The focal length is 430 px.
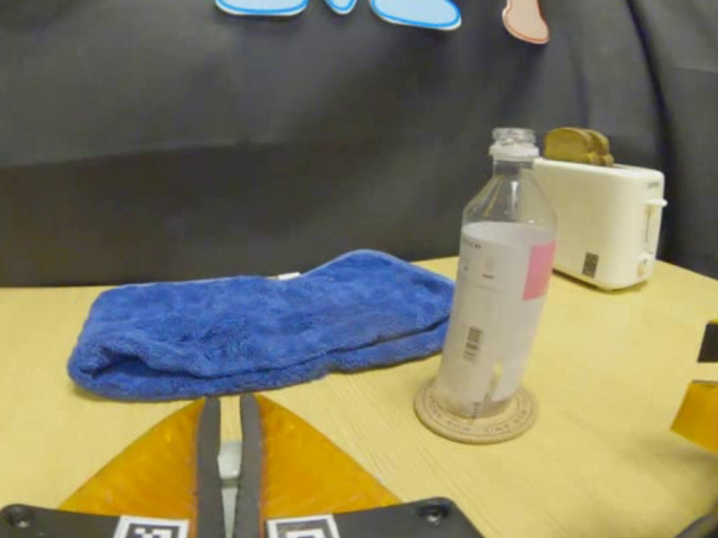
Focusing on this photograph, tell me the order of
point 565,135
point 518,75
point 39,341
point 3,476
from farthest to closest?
point 518,75
point 565,135
point 39,341
point 3,476

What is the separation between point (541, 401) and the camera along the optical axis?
1.008ft

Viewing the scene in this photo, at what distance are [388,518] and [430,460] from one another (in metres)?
0.20

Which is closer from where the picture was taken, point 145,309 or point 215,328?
point 215,328

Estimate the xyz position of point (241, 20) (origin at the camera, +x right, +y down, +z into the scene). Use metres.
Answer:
(-0.127, -0.356, 0.438)

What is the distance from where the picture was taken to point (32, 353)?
30.7 cm

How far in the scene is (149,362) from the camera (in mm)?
286

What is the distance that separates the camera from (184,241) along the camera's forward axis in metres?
0.51

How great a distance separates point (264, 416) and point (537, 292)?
192 mm

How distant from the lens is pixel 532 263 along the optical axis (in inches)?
9.59

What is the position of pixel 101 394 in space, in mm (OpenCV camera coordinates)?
(-184, 116, 268)

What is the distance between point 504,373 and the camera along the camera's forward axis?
10.81 inches

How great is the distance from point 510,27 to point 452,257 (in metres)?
0.47

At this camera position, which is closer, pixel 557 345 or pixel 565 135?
pixel 557 345

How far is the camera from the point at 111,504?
0.07m

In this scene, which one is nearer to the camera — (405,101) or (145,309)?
(145,309)

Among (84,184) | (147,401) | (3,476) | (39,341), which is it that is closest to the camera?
(3,476)

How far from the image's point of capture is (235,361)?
0.32 metres

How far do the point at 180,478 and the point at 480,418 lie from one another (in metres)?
0.24

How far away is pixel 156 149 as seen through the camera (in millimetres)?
447

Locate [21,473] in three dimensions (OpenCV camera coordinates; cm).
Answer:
(-18.5, 15.5, 17.2)

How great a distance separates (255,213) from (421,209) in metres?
0.26

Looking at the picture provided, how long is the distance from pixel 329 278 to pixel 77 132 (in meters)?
0.36
